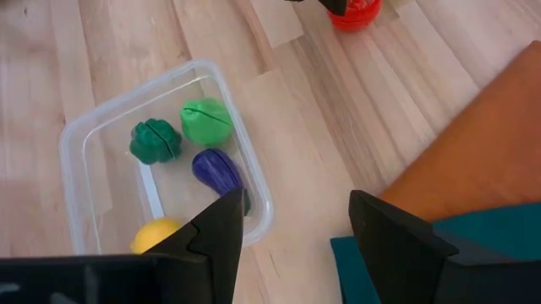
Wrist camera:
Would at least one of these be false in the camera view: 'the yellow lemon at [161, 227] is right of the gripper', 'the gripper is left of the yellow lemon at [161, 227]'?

yes

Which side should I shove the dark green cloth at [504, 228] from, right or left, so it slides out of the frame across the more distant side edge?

right

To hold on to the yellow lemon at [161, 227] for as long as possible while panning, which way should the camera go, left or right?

left

